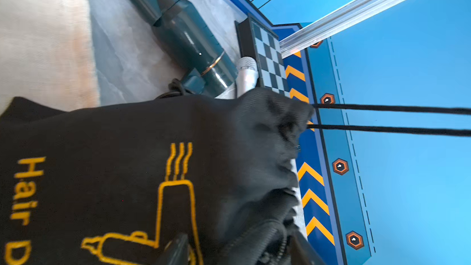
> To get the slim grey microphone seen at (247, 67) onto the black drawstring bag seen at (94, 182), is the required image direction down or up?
Down
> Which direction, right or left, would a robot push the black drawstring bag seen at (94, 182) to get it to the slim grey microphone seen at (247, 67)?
Right
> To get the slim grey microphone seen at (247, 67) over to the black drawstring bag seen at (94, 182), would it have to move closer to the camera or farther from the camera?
Closer
